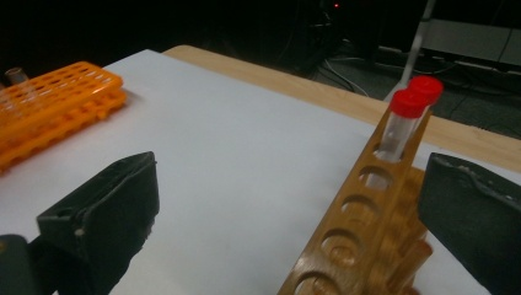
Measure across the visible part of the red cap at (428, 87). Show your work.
Real size ≈ 2.1 cm
Edge pixels: (415, 77), (439, 96)
Size in the image = √((439 − 415)² + (96 − 77)²) = 31 px
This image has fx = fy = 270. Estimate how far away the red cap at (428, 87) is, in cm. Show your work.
Distance = focal length × real size ÷ size in the image = 270 × 2.1 ÷ 31 = 18.3 cm
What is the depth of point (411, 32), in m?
1.747
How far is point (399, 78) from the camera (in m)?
1.679
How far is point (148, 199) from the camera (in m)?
0.078
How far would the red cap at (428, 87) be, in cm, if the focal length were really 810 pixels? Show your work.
Distance = focal length × real size ÷ size in the image = 810 × 2.1 ÷ 31 = 54.9 cm
